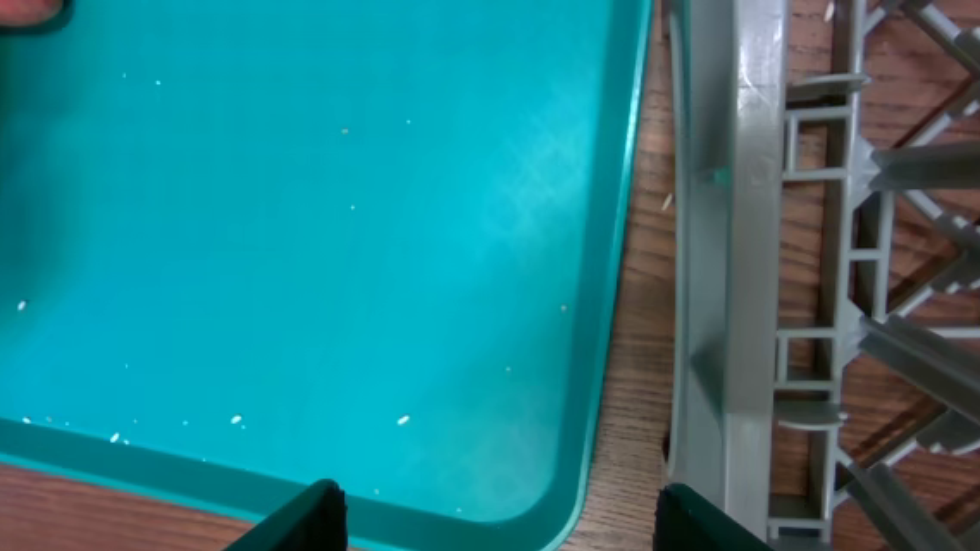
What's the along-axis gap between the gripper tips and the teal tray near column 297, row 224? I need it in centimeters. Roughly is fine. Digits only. 16
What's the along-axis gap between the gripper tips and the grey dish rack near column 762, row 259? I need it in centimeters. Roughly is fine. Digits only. 3
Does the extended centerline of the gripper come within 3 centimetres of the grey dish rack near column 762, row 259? no
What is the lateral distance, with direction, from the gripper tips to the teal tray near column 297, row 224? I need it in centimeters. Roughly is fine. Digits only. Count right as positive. -9
